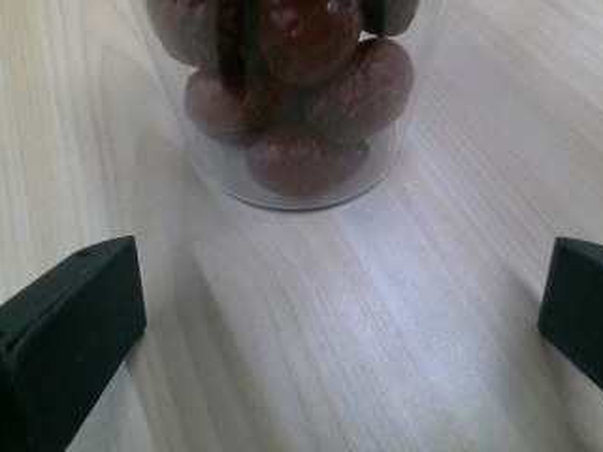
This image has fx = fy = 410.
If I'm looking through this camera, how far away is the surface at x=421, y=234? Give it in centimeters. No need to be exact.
11 cm
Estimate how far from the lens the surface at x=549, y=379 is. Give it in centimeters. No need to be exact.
9 cm
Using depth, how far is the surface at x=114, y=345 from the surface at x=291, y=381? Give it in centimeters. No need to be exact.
4 cm
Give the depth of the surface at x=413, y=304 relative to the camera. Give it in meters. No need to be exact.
0.10 m
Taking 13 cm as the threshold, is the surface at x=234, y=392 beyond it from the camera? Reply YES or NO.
NO
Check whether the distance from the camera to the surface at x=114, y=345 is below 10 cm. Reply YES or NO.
YES
